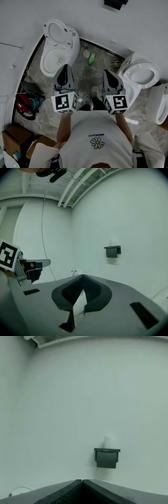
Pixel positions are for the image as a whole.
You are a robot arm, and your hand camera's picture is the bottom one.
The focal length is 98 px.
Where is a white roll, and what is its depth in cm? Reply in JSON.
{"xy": [109, 441], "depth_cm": 68.0}
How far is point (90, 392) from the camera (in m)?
0.845
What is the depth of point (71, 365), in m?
0.963
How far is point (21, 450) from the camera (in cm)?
88.9
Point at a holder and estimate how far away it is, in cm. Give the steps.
Location: (107, 456)
Endpoints: (94, 457), (118, 459)
Apparent span = √((118 − 94)² + (459 − 457)²) = 24 px
Real span ≈ 15.4 cm
Distance = focal length × real span / apparent span = 98 × 15.4 / 24 = 62.9 cm
